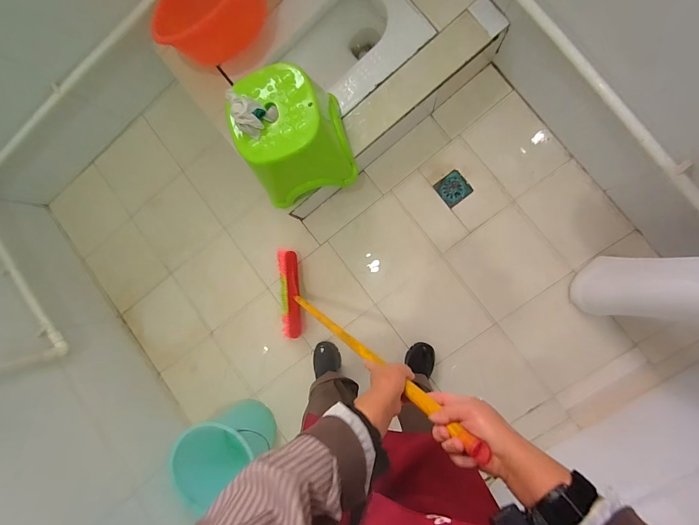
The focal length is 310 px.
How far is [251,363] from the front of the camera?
1.252 meters

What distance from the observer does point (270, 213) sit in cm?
120.3

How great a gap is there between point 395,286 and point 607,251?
2.313ft

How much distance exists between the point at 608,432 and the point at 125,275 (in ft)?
6.130

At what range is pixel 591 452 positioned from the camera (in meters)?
1.036

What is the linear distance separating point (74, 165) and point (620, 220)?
2059mm

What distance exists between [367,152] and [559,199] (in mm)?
685

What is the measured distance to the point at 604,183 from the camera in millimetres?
1030

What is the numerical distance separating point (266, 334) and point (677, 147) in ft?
4.418

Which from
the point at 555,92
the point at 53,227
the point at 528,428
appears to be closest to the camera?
the point at 555,92

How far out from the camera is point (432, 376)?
44.37 inches

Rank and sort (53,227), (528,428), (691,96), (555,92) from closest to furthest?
(691,96), (555,92), (528,428), (53,227)

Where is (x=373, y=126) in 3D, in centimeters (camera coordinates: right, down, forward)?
(7.6, -43.7, 101.7)

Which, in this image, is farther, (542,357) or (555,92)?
(542,357)

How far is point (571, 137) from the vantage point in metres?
1.013

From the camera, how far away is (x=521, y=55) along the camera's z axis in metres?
0.990

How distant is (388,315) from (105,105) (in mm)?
1403

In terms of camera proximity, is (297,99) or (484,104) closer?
(297,99)

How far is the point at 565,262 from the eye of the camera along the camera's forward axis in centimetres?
108.4

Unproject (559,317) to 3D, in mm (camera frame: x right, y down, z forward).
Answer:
(723, 192, 1095)

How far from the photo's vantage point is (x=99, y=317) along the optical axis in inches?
54.76

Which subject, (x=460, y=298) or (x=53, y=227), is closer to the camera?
(x=460, y=298)

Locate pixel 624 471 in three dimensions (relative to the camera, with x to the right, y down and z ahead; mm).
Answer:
(829, 632, 957)
